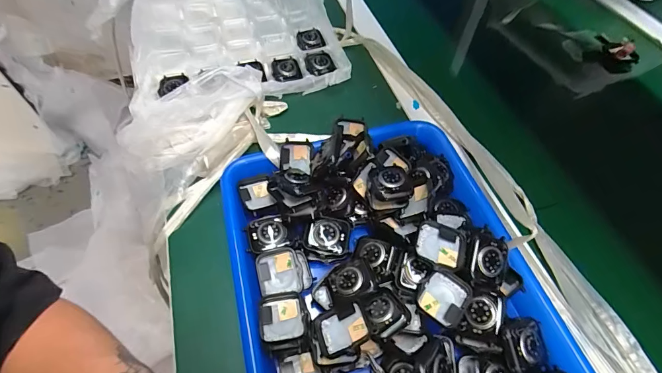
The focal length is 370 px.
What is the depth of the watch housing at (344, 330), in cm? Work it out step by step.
Edges: (317, 342), (365, 319)
Real size: about 4.2 cm
Size in pixels = sqrt((365 - 317)^2 + (342 - 319)^2) = 53 px
Depth = focal length * real size / size in pixels = 370 * 4.2 / 53 = 29.3 cm
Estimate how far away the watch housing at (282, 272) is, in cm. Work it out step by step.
Edges: (256, 272), (302, 267)
Real size: about 4.1 cm
Size in pixels = sqrt((302 - 256)^2 + (272 - 267)^2) = 46 px
Depth = focal length * real size / size in pixels = 370 * 4.1 / 46 = 33.0 cm
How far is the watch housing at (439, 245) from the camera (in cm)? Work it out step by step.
Edges: (417, 236), (464, 254)
Real size: about 4.4 cm
Size in pixels = sqrt((464 - 417)^2 + (254 - 236)^2) = 50 px
Depth = focal length * real size / size in pixels = 370 * 4.4 / 50 = 32.6 cm
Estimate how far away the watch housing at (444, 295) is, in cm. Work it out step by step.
Edges: (420, 283), (464, 314)
Real size: about 4.4 cm
Size in pixels = sqrt((464 - 420)^2 + (314 - 283)^2) = 54 px
Depth = focal length * real size / size in pixels = 370 * 4.4 / 54 = 30.1 cm
